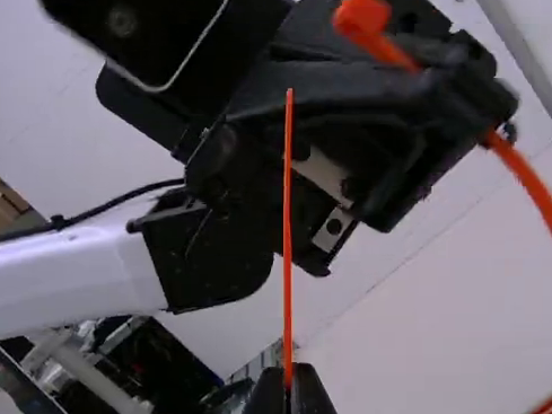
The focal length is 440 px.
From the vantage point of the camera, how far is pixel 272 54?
5.35 inches

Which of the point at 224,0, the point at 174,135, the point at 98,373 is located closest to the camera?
the point at 224,0

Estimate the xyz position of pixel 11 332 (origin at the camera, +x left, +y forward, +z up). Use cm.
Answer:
(15.4, 25.8, -7.3)

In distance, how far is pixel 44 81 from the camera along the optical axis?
27.11 inches

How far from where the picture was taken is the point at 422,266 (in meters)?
0.751

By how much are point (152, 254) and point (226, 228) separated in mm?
43

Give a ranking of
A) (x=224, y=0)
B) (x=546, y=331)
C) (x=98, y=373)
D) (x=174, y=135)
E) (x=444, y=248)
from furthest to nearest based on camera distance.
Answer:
(x=98, y=373) > (x=444, y=248) > (x=546, y=331) > (x=174, y=135) > (x=224, y=0)

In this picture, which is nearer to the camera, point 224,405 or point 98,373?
point 224,405

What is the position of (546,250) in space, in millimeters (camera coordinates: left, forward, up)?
(-364, 578, -59)

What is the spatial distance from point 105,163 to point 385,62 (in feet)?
2.318

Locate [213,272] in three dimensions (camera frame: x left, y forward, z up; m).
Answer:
(0.033, 0.235, -0.035)

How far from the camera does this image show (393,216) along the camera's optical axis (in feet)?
0.432

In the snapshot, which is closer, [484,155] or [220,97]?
[220,97]

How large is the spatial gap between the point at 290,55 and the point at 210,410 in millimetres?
771

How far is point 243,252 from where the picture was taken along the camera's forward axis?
0.232 meters

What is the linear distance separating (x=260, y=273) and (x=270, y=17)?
0.421ft

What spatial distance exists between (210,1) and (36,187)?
2.288 feet

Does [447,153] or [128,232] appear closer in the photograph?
[447,153]

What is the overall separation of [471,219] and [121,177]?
59.8 cm

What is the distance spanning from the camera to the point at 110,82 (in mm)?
225

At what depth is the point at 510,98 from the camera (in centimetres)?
7.5

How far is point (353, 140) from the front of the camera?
5.15 inches

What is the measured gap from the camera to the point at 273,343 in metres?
0.833
